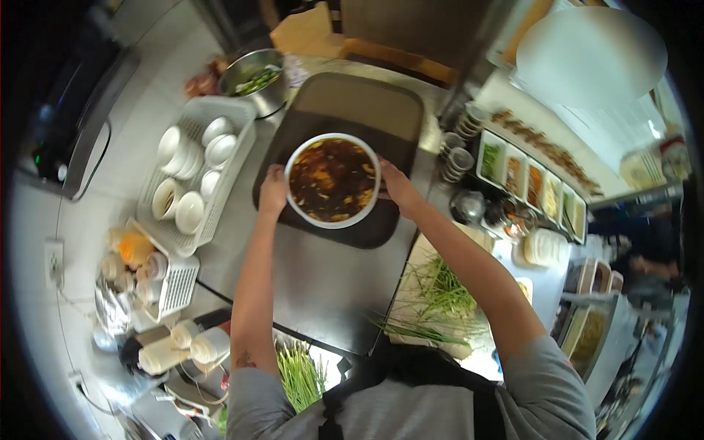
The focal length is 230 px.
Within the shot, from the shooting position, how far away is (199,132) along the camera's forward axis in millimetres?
532

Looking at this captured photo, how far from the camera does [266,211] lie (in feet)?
1.293

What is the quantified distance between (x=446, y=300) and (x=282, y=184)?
1.402 ft

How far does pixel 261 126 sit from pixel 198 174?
0.235m

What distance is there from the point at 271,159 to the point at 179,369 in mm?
742

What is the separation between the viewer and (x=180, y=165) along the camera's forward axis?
0.426 metres

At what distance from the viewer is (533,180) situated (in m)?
0.448

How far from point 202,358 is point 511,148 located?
821 millimetres

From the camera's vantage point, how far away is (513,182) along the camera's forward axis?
0.447 meters

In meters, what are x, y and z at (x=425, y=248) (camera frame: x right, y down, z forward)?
(0.160, 0.041, 0.484)

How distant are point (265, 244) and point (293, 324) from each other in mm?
244

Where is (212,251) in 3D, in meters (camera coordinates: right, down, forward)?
(-0.405, 0.061, 0.553)

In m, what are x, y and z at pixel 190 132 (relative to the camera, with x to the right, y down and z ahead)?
(-0.504, -0.301, 0.514)

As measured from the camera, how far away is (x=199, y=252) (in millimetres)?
506

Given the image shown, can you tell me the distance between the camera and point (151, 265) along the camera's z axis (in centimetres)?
34.3

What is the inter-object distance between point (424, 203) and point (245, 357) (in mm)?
365

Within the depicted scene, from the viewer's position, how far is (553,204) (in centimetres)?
42.6

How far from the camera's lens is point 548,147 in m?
0.347
